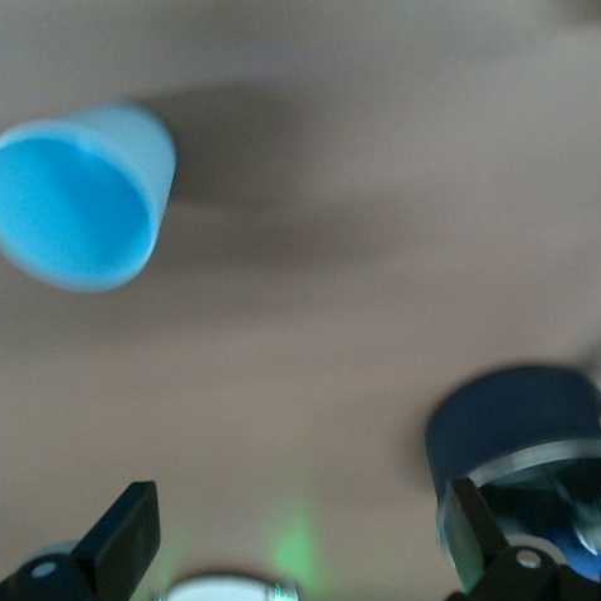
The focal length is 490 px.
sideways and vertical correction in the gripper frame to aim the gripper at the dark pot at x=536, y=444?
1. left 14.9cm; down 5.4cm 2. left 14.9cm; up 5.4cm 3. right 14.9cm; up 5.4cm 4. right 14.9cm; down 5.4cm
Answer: 4
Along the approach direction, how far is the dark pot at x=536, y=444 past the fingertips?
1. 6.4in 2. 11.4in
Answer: 1
